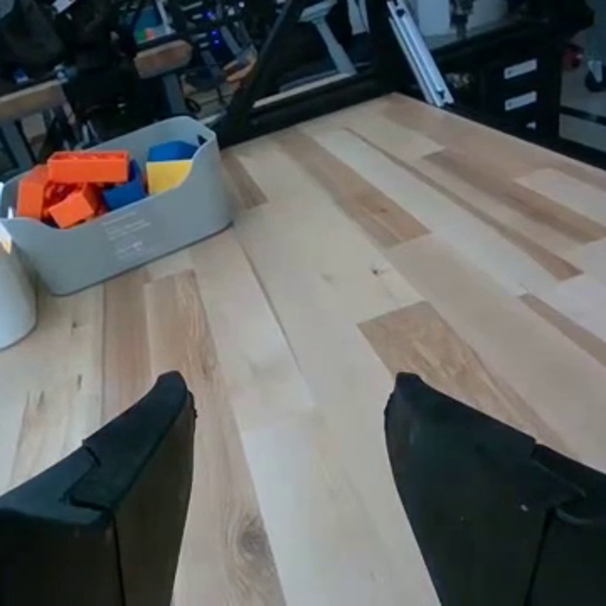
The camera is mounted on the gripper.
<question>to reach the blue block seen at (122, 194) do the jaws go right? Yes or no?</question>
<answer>no</answer>
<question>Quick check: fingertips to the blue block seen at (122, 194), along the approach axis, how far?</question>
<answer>The remaining forward travel before the fingers are even with the blue block seen at (122, 194) is 372mm.</answer>
